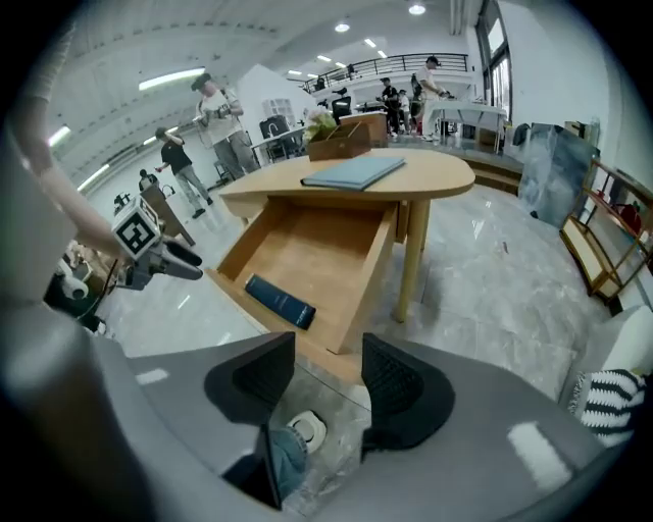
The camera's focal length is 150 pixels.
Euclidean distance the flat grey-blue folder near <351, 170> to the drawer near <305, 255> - 198 millimeters.
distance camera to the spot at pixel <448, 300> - 486 millimeters.
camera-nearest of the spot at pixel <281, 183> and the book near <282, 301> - The book near <282, 301>.
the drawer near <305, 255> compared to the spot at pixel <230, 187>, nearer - The drawer near <305, 255>.
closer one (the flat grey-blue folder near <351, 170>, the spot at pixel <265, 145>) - The flat grey-blue folder near <351, 170>.
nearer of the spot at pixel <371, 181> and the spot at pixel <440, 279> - The spot at pixel <371, 181>.
